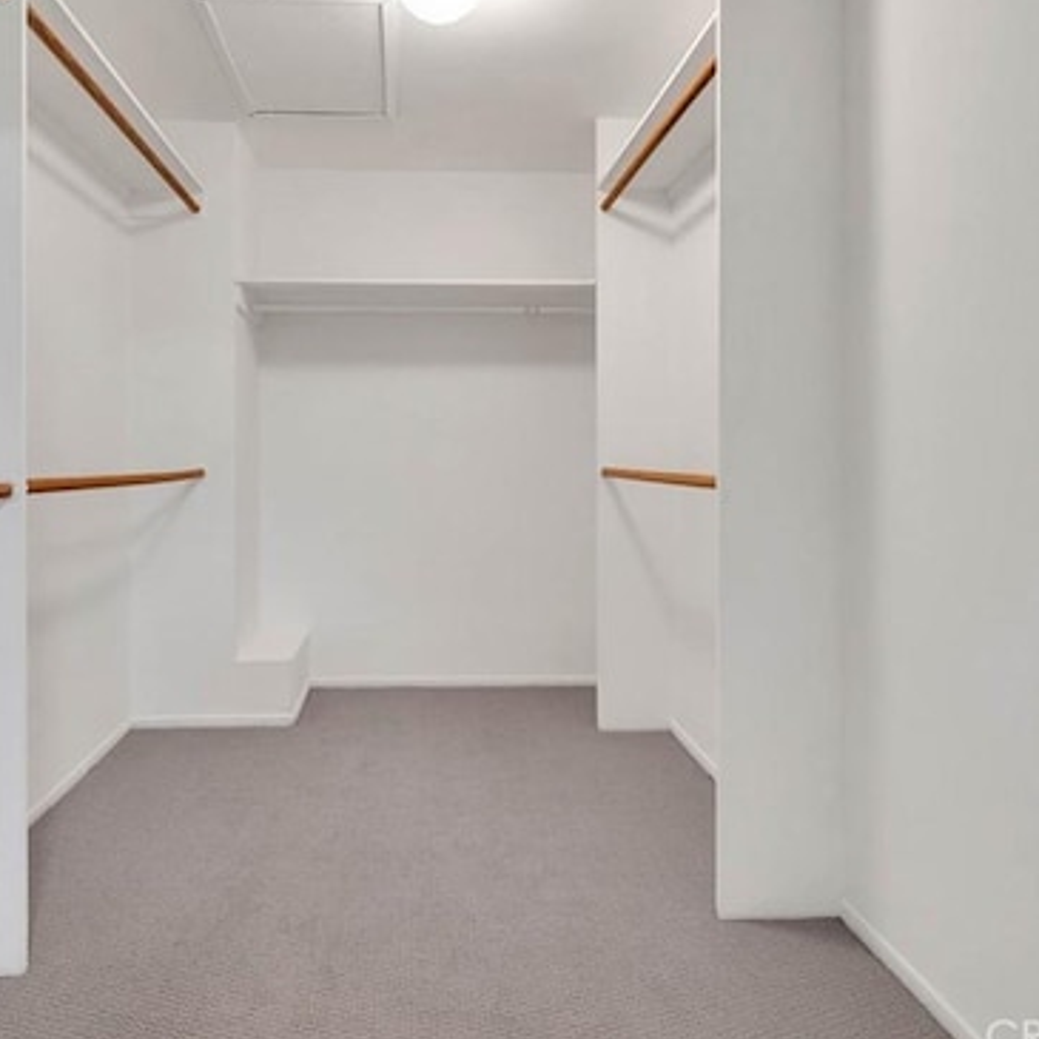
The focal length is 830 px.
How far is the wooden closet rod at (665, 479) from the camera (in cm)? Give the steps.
Edges: (599, 473), (717, 481)
Physical size ≈ 29.0 cm
Size in the image = sqrt((717 - 599)^2 + (481 - 473)^2) = 118 px
Depth = focal length * physical size / size in the image = 830 * 29.0 / 118 = 204.0 cm
